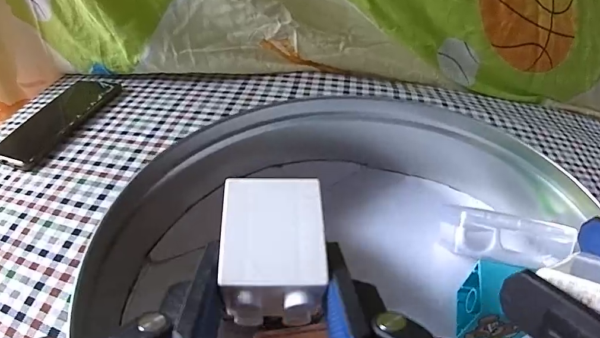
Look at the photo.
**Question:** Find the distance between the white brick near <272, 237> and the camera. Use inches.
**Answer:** Approximately 4.2 in.

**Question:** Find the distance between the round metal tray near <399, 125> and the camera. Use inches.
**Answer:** Approximately 9.3 in.

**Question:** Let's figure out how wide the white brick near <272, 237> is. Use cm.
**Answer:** The white brick near <272, 237>: about 3.2 cm.

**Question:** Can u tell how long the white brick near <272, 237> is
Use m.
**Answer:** Around 0.045 m, longest side.

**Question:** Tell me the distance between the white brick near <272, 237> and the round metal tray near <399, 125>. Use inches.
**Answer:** It comes to 6.4 in.

